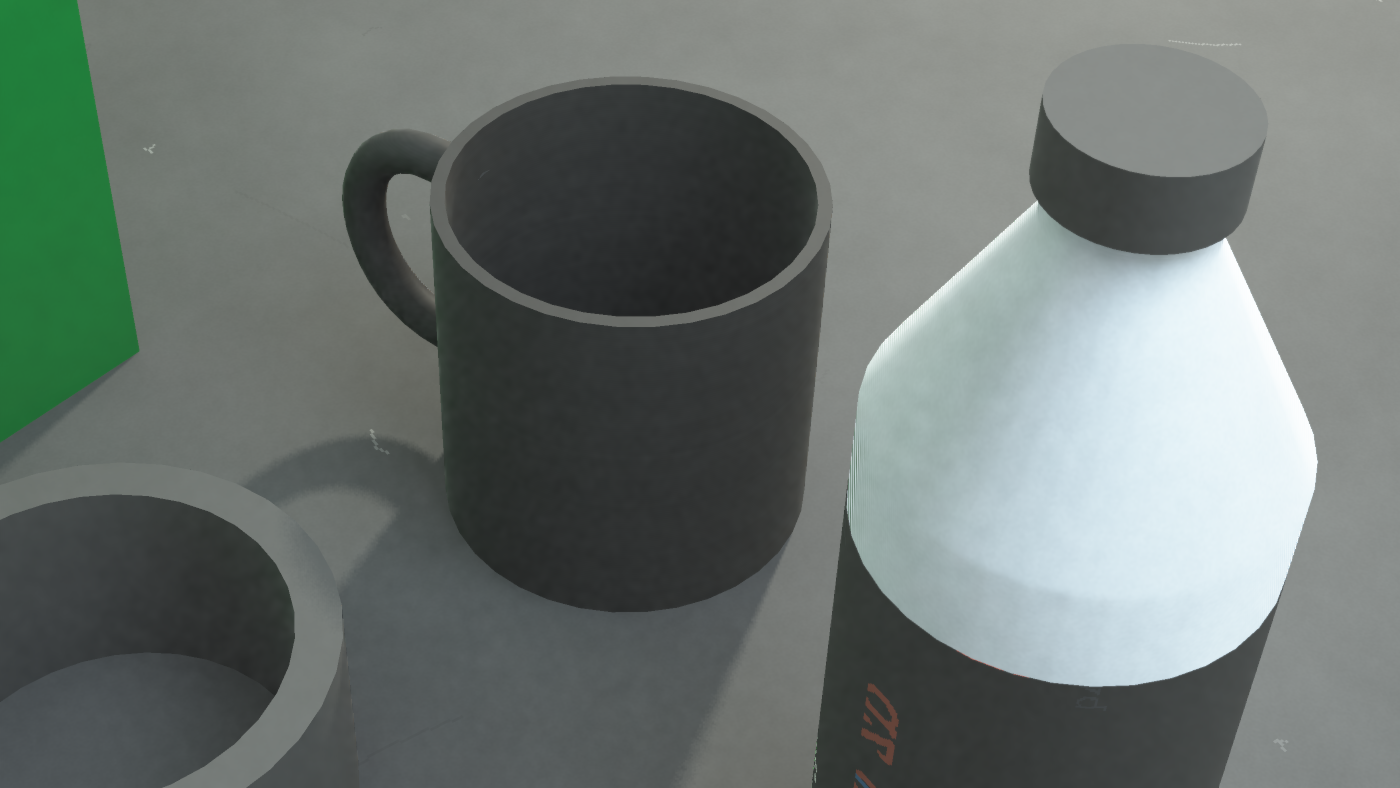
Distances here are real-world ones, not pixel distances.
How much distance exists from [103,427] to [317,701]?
0.14 meters

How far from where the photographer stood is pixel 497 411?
0.46m

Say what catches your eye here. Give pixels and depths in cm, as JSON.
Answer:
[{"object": "mug", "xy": [606, 404], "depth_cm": 44.7}]

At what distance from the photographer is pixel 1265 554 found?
0.32 meters

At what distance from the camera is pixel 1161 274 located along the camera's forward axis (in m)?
0.30

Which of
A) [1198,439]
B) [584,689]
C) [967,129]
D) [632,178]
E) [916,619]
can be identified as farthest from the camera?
[967,129]

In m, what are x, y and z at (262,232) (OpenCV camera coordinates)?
(-0.112, -0.042, 0.579)

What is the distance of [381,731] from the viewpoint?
46.3 cm

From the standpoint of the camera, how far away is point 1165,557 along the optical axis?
31.5 cm

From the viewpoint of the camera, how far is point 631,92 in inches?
19.36

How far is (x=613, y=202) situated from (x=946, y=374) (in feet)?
0.66

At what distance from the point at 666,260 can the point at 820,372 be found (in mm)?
51

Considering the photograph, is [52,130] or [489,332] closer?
[489,332]

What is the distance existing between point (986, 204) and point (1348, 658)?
0.17 metres

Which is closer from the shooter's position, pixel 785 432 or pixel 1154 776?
pixel 1154 776

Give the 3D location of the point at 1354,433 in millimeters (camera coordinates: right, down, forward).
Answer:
(157, 9, 540)

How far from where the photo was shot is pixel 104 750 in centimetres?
45.7

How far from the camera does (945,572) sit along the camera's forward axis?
32.5cm
